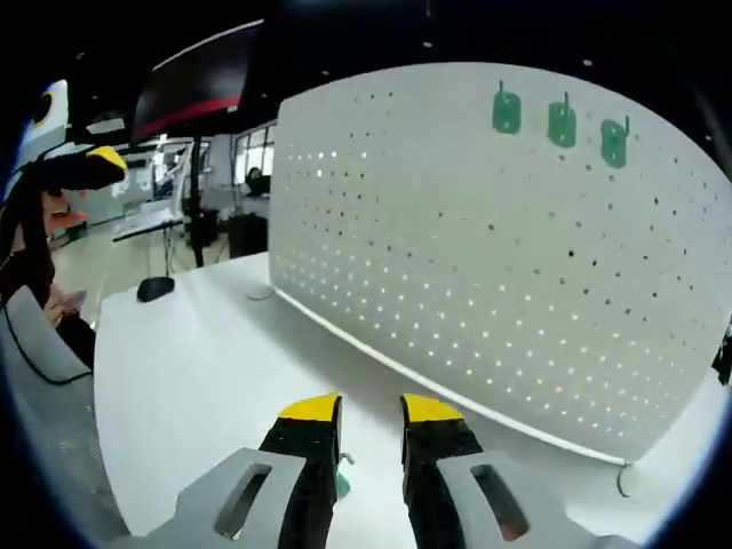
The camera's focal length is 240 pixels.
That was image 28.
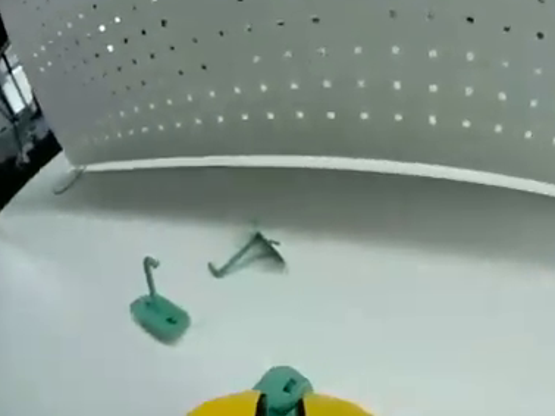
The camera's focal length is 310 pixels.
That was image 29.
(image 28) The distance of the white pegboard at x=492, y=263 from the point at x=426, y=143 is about 0.133 m.
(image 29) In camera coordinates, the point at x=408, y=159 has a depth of 0.233 m.
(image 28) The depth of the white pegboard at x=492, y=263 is 0.201 m.
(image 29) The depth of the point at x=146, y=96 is 0.285 m.
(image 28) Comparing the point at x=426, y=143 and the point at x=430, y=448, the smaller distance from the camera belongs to the point at x=430, y=448.
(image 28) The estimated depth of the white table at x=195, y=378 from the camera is 0.226 m.
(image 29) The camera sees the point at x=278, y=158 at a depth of 0.282 m.
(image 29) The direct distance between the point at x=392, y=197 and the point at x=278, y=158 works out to 0.111 m.
